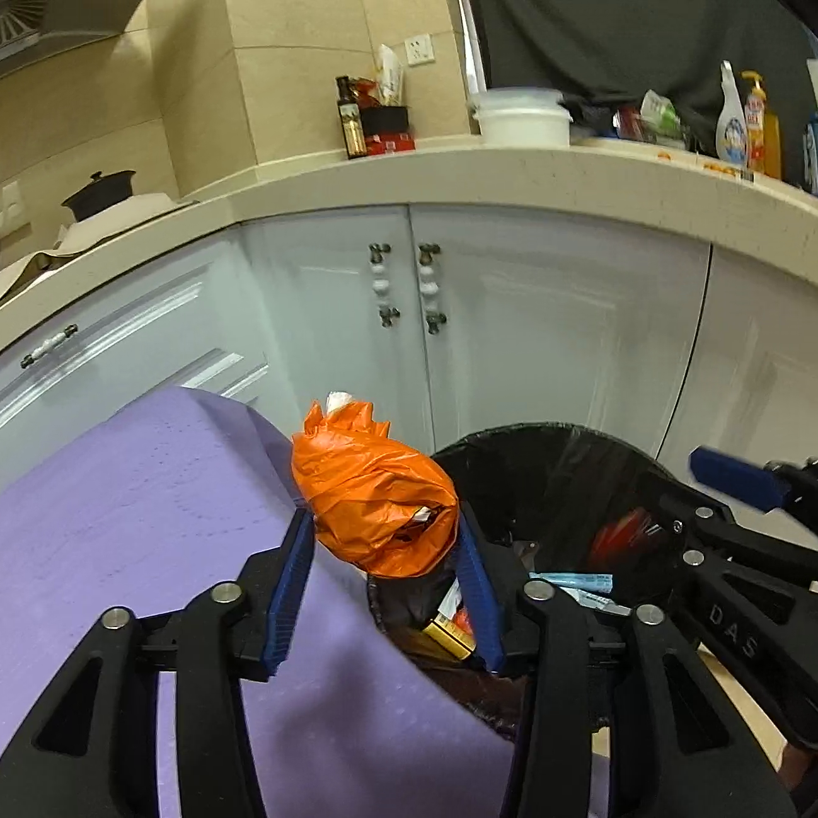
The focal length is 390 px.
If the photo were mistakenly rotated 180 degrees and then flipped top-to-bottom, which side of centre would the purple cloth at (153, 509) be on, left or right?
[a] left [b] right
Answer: b
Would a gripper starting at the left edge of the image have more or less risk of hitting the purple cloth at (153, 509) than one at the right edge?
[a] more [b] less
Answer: a
